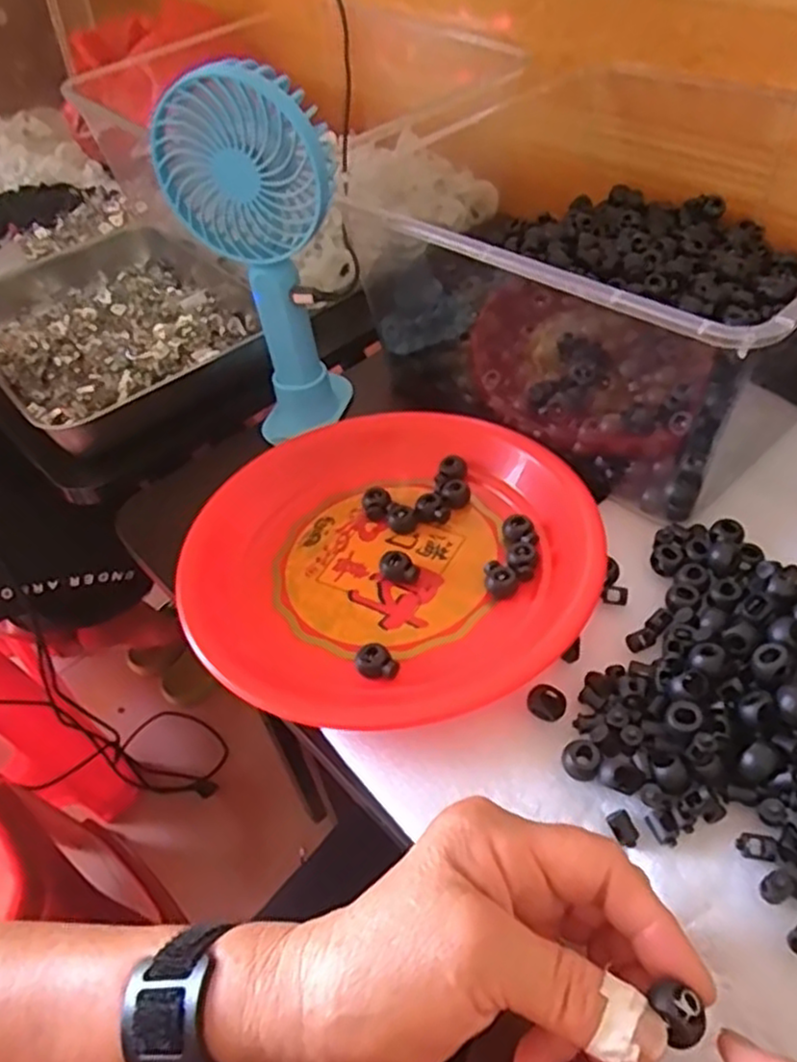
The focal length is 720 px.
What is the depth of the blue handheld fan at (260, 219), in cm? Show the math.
Edge pixels: (198, 66), (343, 416)
Physical span ≈ 24.3 cm
Span in the image = sqrt((343 - 198)^2 + (416 - 66)^2) = 379 px
Depth = focal length * physical span / span in the image = 720 * 24.3 / 379 = 46.2 cm
